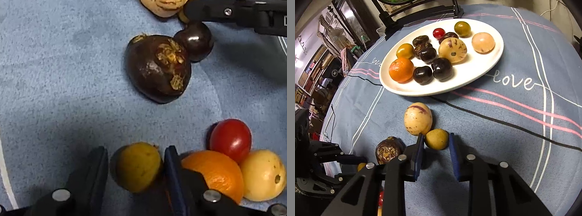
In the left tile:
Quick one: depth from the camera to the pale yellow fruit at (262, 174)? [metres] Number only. 0.121
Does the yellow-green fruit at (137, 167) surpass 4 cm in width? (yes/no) no
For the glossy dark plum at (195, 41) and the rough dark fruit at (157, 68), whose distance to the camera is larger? glossy dark plum
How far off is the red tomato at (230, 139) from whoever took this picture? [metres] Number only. 0.133
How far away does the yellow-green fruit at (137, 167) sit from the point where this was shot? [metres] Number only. 0.113
